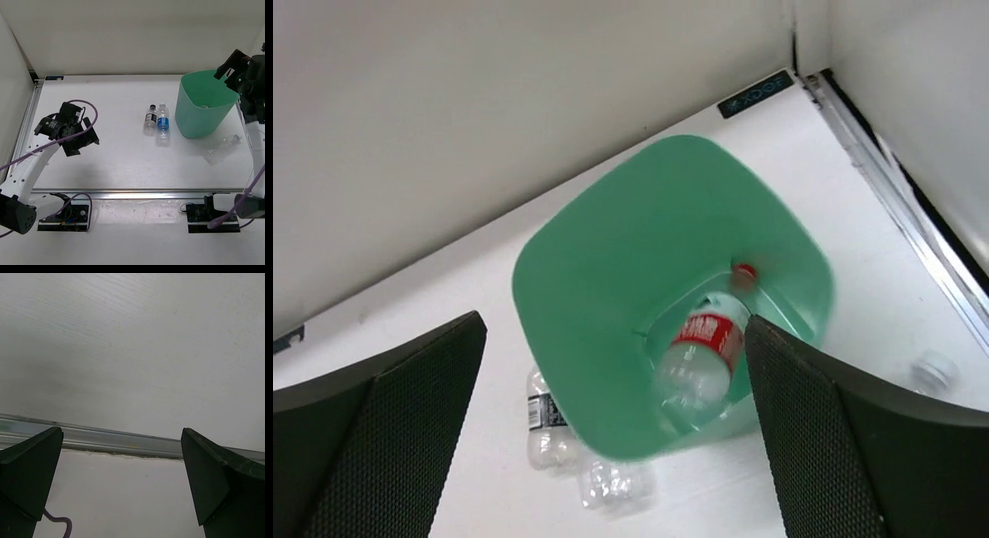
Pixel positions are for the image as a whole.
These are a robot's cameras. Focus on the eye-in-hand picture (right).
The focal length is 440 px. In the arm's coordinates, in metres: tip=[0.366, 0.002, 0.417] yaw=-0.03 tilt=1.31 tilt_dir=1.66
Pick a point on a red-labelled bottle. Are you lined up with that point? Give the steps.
Red-labelled bottle: at (704, 353)
Spot straight below the gripper: (764, 420)
Gap right in the picture ≈ -0.036 m
Gap up in the picture ≈ 0.053 m
Picture right, in the arm's axes = (cos(yaw), sin(yaw)) = (cos(-0.03), sin(-0.03)) = (1.000, -0.030)
Picture up, in the arm's axes = (-sin(yaw), cos(yaw)) = (0.030, 1.000)
Move = gap right · picture right + gap up · picture up = -0.036 · (1.000, -0.030) + 0.053 · (0.030, 1.000) = (-0.034, 0.054) m
Target = tip + move = (0.366, 0.002) + (-0.034, 0.054) = (0.332, 0.056) m
Length of the move = √((-0.034)² + 0.054²) = 0.064 m
Lined up (within 0.02 m)? 0.064 ≥ 0.02, so no
